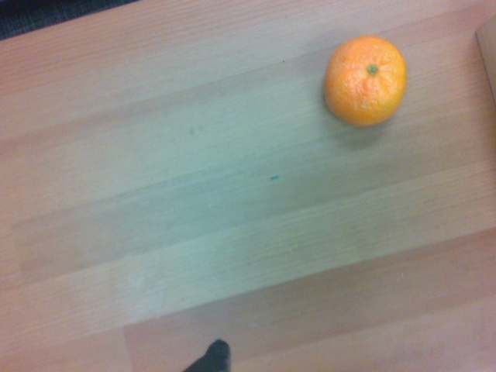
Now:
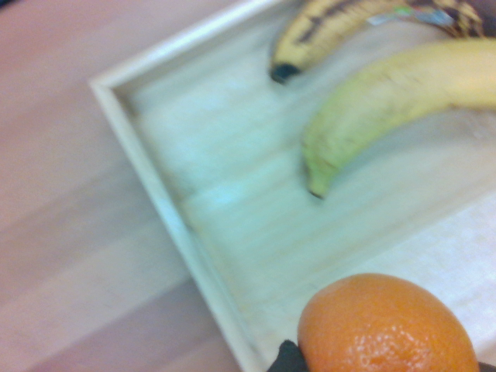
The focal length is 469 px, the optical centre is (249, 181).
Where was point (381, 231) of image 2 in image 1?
out of view
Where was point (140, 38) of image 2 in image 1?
out of view
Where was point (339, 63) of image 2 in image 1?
out of view
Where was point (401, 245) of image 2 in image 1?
out of view
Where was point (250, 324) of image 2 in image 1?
out of view
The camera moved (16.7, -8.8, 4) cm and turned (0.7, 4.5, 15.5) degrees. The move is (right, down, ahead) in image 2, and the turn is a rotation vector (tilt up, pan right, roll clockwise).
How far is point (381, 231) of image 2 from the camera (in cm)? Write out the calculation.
Same point in image 1: out of view, so can't triangulate
Estimated depth ≈ 30.1 cm
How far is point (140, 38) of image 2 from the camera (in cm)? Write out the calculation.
Same point in image 1: out of view, so can't triangulate
Estimated depth ≈ 30.2 cm
